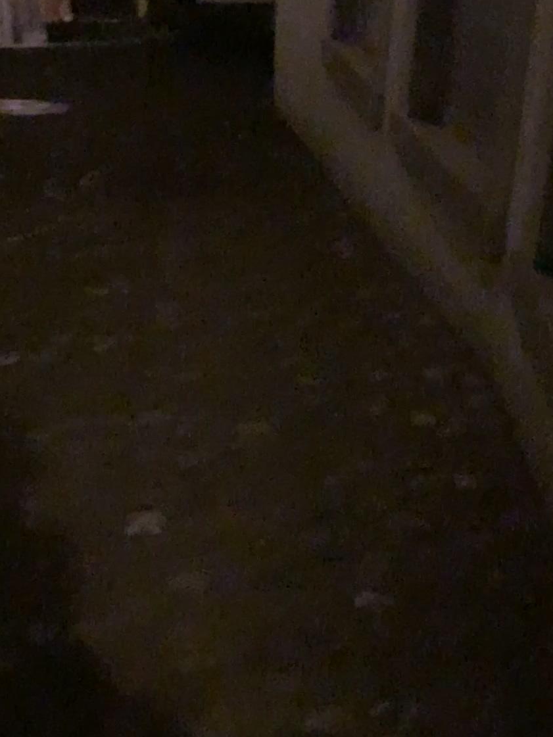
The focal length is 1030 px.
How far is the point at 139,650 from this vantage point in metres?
2.00

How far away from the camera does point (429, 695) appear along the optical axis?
1882mm

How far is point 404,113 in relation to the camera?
3842mm

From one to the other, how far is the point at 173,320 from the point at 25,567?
1.45 metres

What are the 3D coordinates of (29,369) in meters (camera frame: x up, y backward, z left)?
(0.00, -3.13, 0.75)

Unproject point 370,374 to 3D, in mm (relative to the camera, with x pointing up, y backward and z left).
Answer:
(-18, -3144, -285)

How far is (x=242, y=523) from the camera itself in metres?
2.39

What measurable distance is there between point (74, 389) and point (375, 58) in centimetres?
214

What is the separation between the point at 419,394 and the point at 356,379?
0.68 ft

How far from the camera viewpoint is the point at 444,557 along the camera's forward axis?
2275 millimetres

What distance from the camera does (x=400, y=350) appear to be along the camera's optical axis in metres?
3.30

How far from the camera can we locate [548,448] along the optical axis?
7.71ft

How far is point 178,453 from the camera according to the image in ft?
8.81

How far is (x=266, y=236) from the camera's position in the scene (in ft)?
14.5

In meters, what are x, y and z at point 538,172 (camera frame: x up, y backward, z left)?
(0.48, -2.49, -0.63)

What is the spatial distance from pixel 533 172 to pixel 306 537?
1.03 meters
